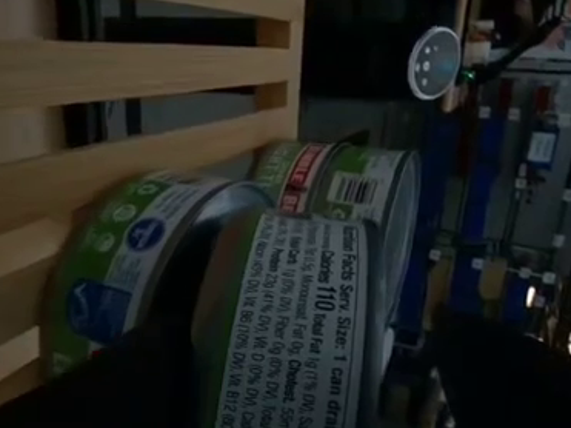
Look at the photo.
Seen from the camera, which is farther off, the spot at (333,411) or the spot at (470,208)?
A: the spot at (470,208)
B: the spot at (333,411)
A: the spot at (470,208)
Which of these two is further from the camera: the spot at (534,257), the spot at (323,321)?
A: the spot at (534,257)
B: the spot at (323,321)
A: the spot at (534,257)
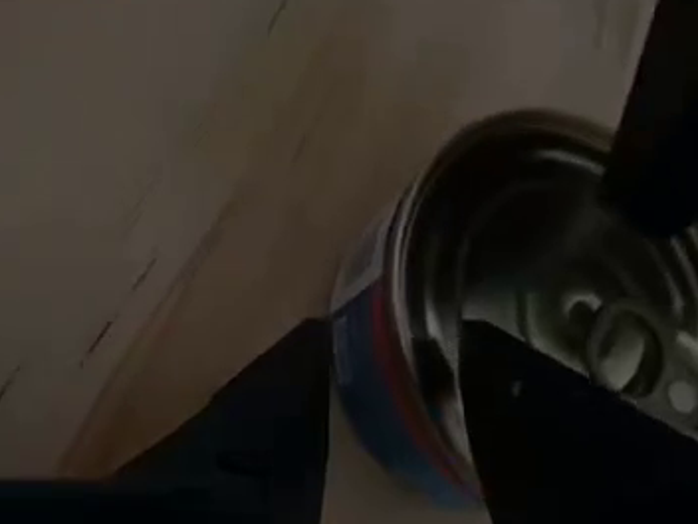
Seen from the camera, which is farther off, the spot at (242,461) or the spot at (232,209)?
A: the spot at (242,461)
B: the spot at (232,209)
B: the spot at (232,209)
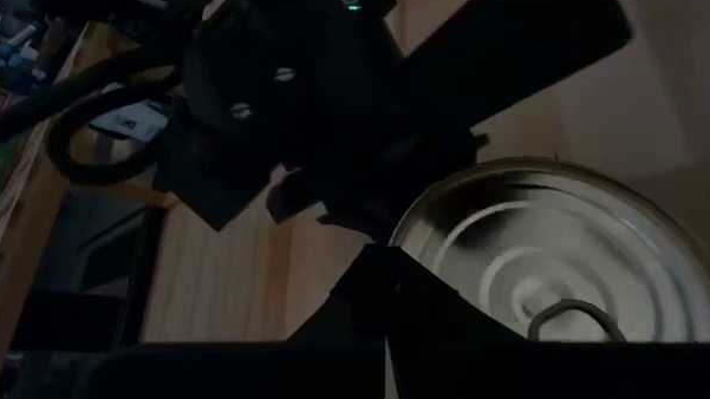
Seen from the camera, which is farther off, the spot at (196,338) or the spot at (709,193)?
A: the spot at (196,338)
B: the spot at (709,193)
A: the spot at (196,338)
